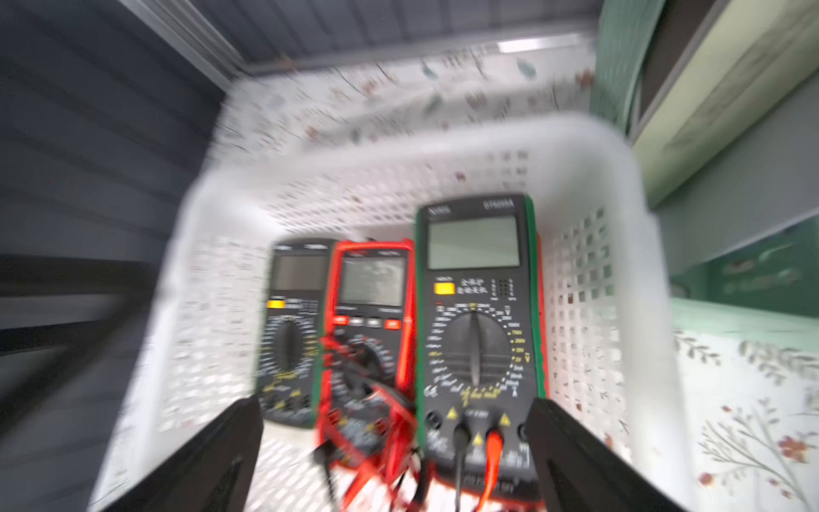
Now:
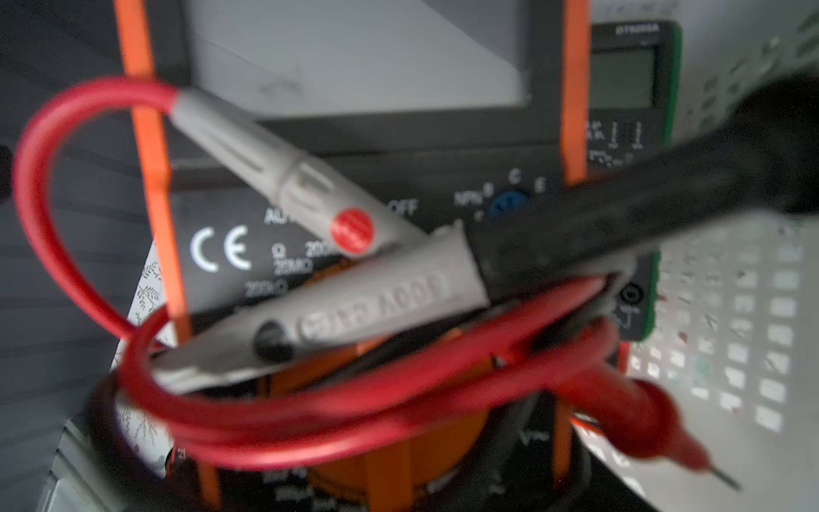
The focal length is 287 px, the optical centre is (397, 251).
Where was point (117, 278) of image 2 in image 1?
[97, 424]
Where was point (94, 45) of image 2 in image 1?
[85, 221]
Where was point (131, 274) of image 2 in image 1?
[111, 416]
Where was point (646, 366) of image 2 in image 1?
hidden
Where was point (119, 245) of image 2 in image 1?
[100, 390]
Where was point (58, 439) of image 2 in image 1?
out of view
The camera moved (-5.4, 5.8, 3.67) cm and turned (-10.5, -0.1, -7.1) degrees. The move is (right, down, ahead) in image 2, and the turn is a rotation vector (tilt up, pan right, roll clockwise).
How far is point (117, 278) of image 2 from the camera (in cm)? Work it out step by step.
Same point in image 1: (97, 424)
Lens distortion: small, but non-square pixels can throw off triangulation
Depth by eye ≈ 37.7 cm
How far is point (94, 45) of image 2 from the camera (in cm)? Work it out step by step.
Same point in image 1: (85, 221)
Lens distortion: small, but non-square pixels can throw off triangulation
Depth by eye ≈ 30.4 cm
